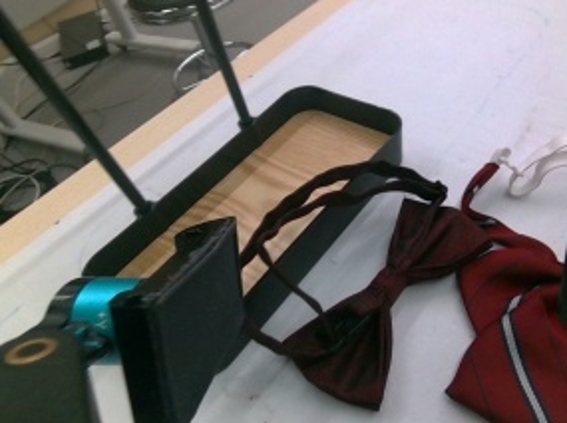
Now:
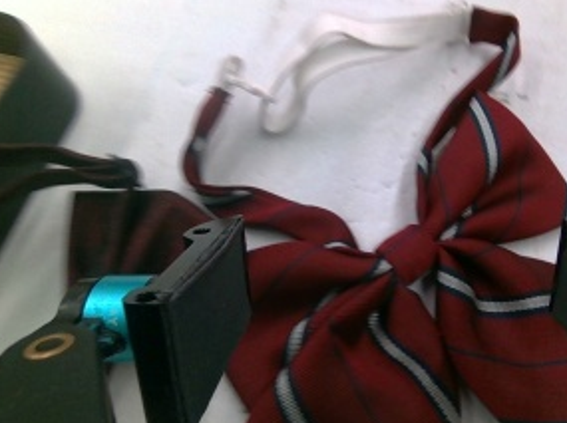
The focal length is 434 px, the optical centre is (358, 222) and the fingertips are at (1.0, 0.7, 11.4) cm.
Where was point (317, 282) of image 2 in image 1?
[533, 274]
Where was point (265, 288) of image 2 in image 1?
[499, 271]
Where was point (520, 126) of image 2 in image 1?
out of view
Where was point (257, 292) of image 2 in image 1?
[493, 273]
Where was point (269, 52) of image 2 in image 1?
[519, 152]
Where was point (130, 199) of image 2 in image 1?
[436, 207]
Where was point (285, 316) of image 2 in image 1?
[509, 289]
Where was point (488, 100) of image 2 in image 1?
out of view
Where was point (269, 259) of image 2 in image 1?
[506, 254]
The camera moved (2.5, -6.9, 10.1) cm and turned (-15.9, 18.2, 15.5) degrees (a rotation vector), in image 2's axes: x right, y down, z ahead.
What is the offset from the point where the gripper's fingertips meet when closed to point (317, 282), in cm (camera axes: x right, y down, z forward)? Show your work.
Same point in image 1: (533, 274)
Lens distortion: small
Without the rotation = (533, 274) rotated by (15.9, -18.2, -15.5) degrees = (380, 126)
Parallax in y = 126 − 282 = -156 px
Pixels from centre = 126 − 222 = -96 px
Depth = (focal length × move down − pixels from centre × move ahead) ÷ parallax = (434 × (-6.9) − (-96) × 10.1) ÷ (-156) = (-2994.6 − (-969.6)) ÷ (-156) = -2025 ÷ (-156) = 13.0 cm
Right of the camera = (x − centre x) × depth ÷ focal length = (317 − 358) × 13.0 ÷ 434 = -1.2 cm
Down from the camera = (y − centre y) × depth ÷ focal length = (282 − 222) × 13.0 ÷ 434 = 1.8 cm
From the fingertips = (right, down, depth) − fingertips = (-1.2, 1.8, 13.0) − (1.0, 0.7, 11.4) = (-2.2, 1.1, 1.6) cm
If I closed now, would that point be between the fingertips? maybe
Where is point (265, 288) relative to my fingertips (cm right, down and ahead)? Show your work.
Same point in image 1: (499, 271)
Lens distortion: small
Without the rotation = (499, 271) rotated by (15.9, -18.2, -15.5) degrees = (350, 131)
Parallax in y = 131 − 288 = -157 px
Pixels from centre = 131 − 222 = -91 px
Depth = (focal length × move down − pixels from centre × move ahead) ÷ parallax = (434 × (-6.9) − (-91) × 10.1) ÷ (-157) = (-2994.6 − (-919.1)) ÷ (-157) = -2075.5 ÷ (-157) = 13.2 cm
Right of the camera = (x − centre x) × depth ÷ focal length = (265 − 358) × 13.2 ÷ 434 = -2.8 cm
Down from the camera = (y − centre y) × depth ÷ focal length = (288 − 222) × 13.2 ÷ 434 = 2.0 cm
From the fingertips = (right, down, depth) − fingertips = (-2.8, 2.0, 13.2) − (1.0, 0.7, 11.4) = (-3.8, 1.3, 1.8) cm
If I closed now, would that point be between the fingertips? maybe
